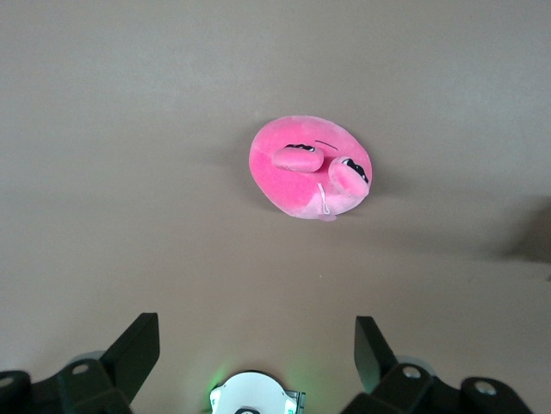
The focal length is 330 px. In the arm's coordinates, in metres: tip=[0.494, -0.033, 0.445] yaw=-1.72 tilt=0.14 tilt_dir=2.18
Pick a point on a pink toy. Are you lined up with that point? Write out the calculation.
Pink toy: at (310, 167)
Where the gripper would land: (294, 211)
Error right in the picture: about 0.023 m
Error up in the picture: about 0.066 m
Picture right, in the arm's axes = (cos(yaw), sin(yaw)) = (cos(-1.72), sin(-1.72)) = (-0.149, -0.989)
Picture up, in the arm's axes = (-sin(yaw), cos(yaw)) = (0.989, -0.149)
Move = error right * picture right + error up * picture up = 0.023 * (-0.149, -0.989) + 0.066 * (0.989, -0.149) = (0.062, -0.033) m
Target = tip + move = (0.494, -0.033) + (0.062, -0.033) = (0.556, -0.066) m
Length of the move = sqrt(0.062^2 + (-0.033)^2) = 0.070 m
Lined up (within 0.02 m)? 0.070 >= 0.02, so no
